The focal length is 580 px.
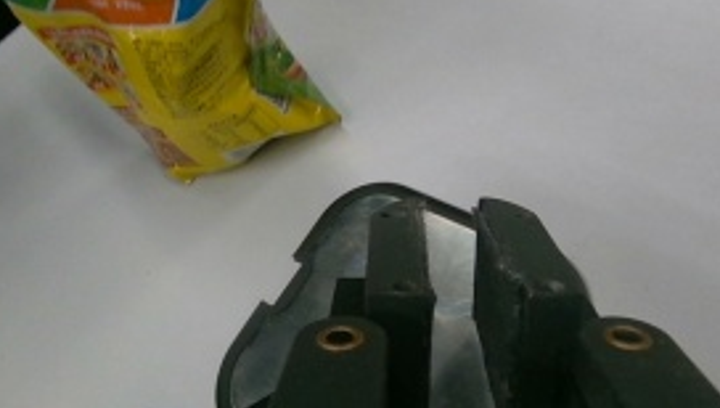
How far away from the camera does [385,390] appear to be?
2.53 inches

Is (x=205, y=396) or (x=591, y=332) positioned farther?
(x=205, y=396)

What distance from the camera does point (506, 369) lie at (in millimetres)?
82

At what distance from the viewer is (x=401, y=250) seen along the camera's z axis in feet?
0.299

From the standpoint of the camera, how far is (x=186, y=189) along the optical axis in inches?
12.37

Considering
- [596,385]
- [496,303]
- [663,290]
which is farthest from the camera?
[663,290]

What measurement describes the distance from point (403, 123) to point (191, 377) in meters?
0.148

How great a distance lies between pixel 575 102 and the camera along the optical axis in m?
0.240

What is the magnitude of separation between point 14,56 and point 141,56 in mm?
313

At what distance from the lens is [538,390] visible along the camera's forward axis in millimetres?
79

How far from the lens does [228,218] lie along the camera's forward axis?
0.290m

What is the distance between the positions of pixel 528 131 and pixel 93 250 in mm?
236

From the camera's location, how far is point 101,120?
38.3cm

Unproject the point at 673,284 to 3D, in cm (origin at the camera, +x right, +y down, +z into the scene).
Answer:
(10.6, 2.7, 18.5)

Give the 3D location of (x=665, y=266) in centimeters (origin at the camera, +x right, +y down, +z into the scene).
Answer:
(10.5, 2.1, 19.0)

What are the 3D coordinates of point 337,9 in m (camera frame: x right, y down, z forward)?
(-0.012, -0.114, 0.343)

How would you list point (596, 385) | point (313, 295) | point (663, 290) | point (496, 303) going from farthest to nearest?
point (313, 295)
point (663, 290)
point (496, 303)
point (596, 385)

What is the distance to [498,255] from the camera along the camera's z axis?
89 millimetres

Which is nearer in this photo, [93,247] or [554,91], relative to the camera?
[554,91]

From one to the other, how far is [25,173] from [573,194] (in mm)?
343

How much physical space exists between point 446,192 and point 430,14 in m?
0.115

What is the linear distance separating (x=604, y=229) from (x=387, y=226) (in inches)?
5.29
